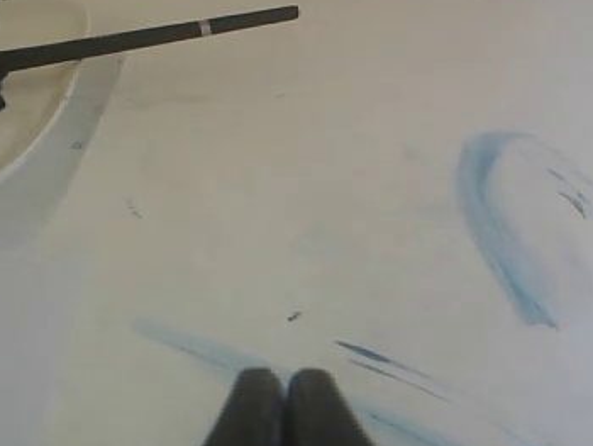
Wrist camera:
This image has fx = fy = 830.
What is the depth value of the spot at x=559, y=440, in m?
Somewhere near 0.305 meters.
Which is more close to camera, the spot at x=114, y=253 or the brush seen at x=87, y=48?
The spot at x=114, y=253 is closer to the camera.
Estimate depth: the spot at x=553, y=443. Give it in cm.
About 30.3 centimeters.
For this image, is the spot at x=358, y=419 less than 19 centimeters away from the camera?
no
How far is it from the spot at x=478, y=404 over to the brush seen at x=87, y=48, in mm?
Approximately 296 millimeters.
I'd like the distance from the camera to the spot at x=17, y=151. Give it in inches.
Approximately 16.1 inches.
